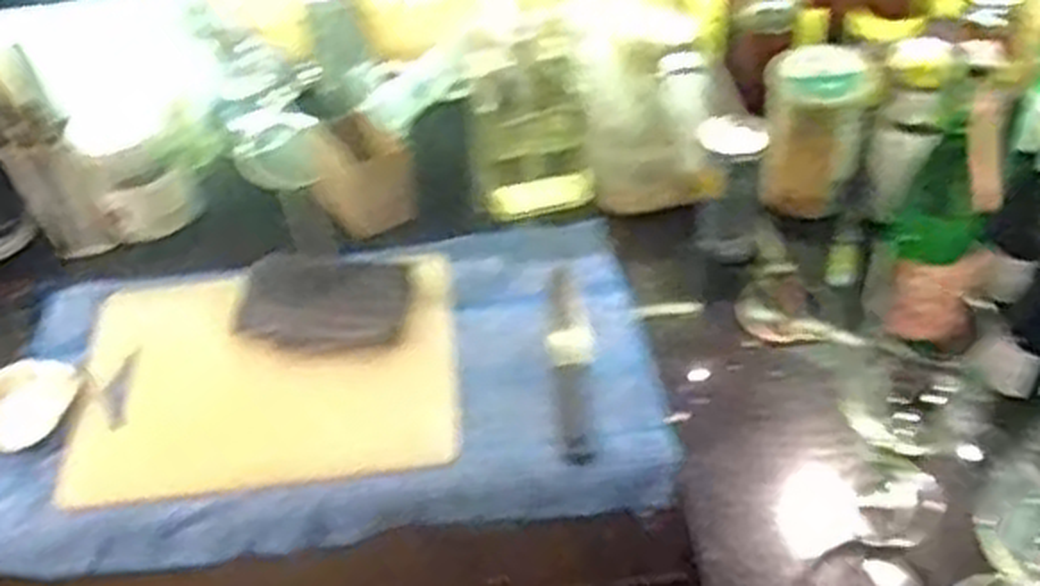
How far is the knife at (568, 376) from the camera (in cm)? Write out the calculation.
Edge pixels: (570, 267), (570, 464)
Physical size across the view ≈ 18.2 cm
Size in pixels = 464 - 267 = 197 px
Focal length ≈ 1030 px
Distance from the camera = focal length × physical size / size in pixels = 1030 × 18.2 / 197 = 95.2 cm
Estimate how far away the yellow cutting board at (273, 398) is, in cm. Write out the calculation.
Edge pixels: (79, 403), (457, 357)
Physical size across the view ≈ 35.3 cm
Size in pixels = √((457 - 79)² + (403 - 357)²) = 381 px
Distance from the camera = focal length × physical size / size in pixels = 1030 × 35.3 / 381 = 95.4 cm
